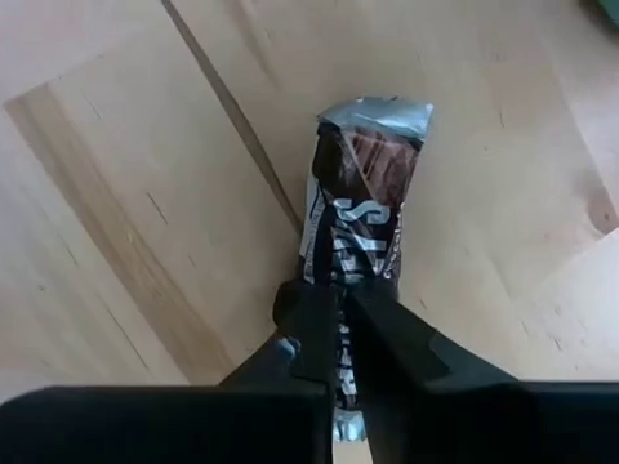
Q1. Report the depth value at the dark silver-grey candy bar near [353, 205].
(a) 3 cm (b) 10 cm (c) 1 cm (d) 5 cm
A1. b

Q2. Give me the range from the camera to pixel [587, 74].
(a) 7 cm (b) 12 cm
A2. b

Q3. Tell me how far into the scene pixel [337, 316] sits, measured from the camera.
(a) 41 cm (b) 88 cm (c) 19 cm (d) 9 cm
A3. d

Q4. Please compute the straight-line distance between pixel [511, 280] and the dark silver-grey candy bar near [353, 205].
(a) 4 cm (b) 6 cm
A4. b

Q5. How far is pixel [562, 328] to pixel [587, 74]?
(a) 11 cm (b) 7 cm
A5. b

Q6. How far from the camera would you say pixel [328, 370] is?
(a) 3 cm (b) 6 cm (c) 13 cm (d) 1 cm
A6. b

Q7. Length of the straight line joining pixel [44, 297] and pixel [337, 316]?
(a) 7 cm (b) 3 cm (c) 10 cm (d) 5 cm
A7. a

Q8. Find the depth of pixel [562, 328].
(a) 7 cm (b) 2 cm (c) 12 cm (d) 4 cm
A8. c

